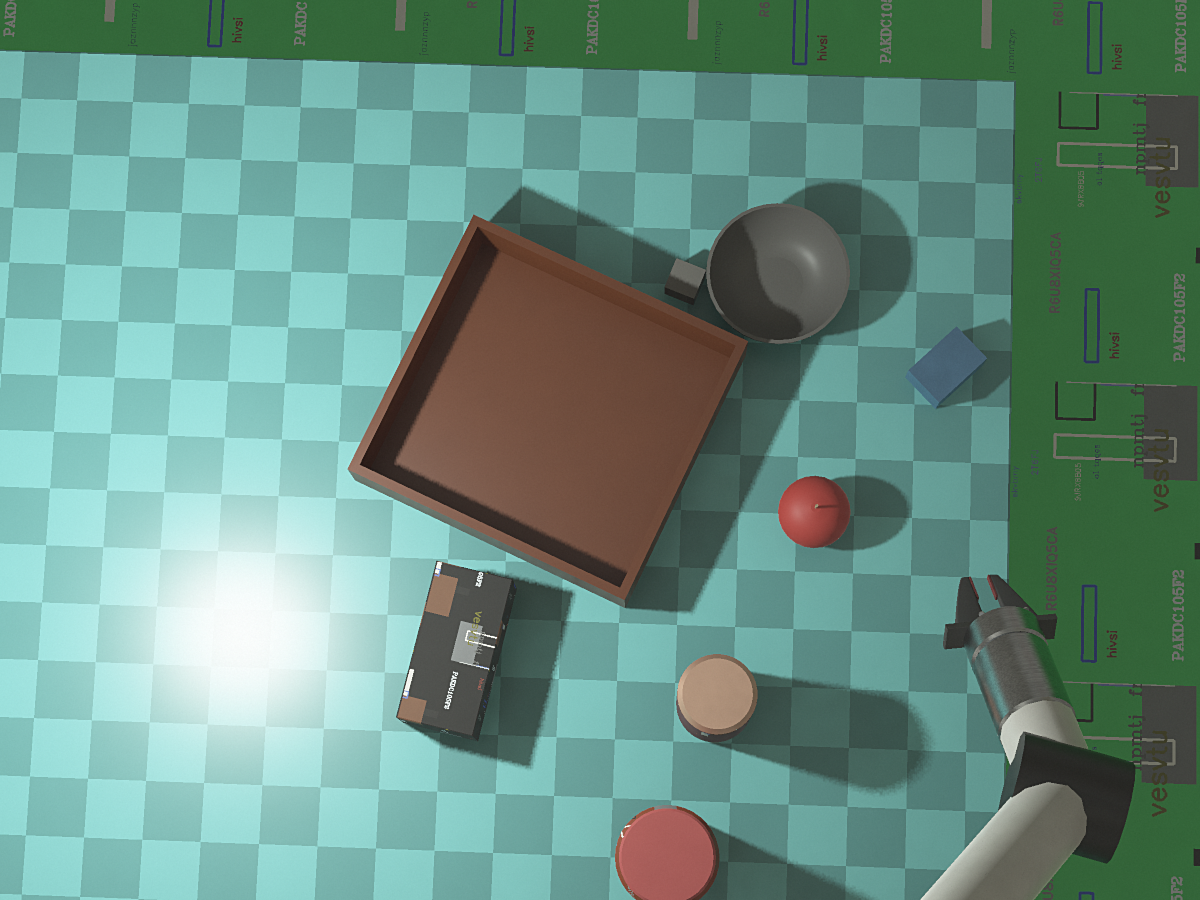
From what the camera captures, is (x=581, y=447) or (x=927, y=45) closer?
(x=581, y=447)

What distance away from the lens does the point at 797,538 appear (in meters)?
2.402

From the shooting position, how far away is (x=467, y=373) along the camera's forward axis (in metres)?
2.468

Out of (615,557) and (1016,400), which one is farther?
(1016,400)

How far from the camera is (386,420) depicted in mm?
2424

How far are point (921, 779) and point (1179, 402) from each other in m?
1.146

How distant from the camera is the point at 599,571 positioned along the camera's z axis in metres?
2.438

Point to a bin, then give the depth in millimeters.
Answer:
(548, 410), 2462 millimeters

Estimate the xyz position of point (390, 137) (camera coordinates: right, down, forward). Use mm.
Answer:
(-187, -280, 2508)

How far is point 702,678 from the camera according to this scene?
2.302 meters

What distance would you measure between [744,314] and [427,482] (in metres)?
0.315

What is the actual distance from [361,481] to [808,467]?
390mm

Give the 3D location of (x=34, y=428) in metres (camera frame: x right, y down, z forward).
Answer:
(-0.498, -0.019, 2.471)

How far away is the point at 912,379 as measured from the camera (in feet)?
8.024

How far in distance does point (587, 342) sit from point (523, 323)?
59 mm

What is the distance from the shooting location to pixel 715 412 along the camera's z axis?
2415 mm

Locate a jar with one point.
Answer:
(667, 855)

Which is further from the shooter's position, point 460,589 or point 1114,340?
point 1114,340

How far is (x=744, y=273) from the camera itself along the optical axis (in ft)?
8.125
